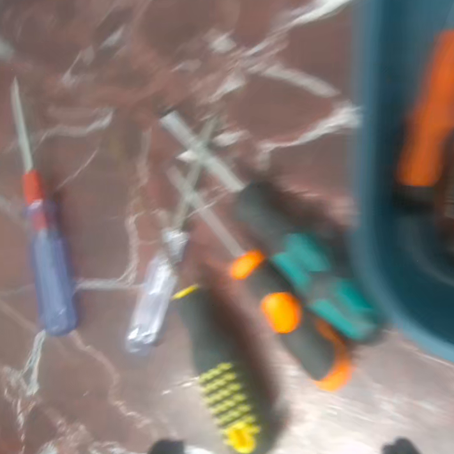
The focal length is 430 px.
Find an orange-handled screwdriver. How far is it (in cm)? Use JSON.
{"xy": [313, 344], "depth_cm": 21.6}
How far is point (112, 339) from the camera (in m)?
0.280
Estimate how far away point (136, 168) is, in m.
0.278
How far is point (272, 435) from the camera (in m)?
0.245
